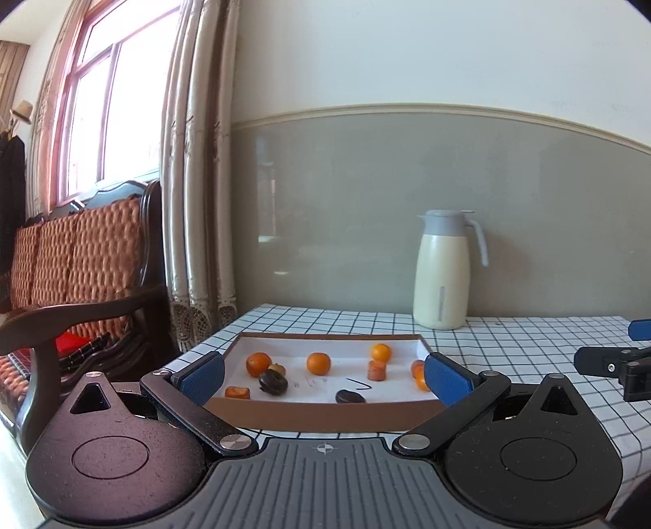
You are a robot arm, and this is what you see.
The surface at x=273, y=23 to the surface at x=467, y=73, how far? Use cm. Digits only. 65
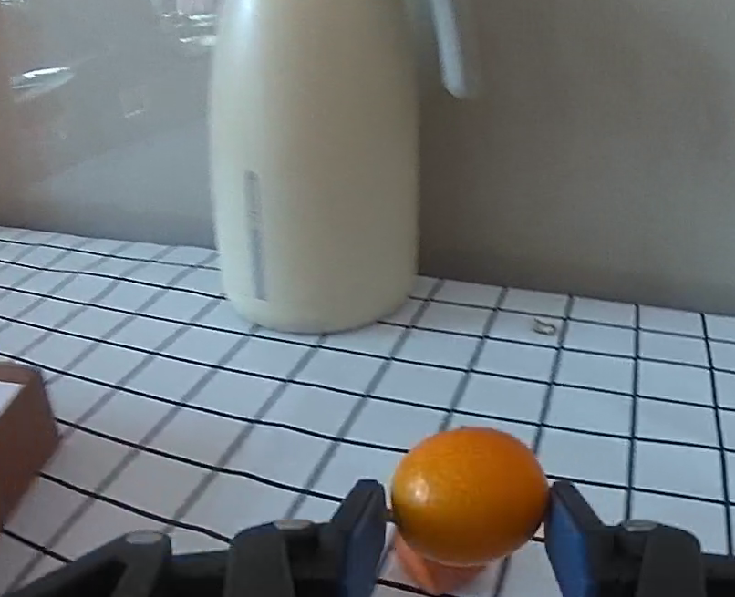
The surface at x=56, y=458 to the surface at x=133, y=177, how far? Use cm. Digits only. 34
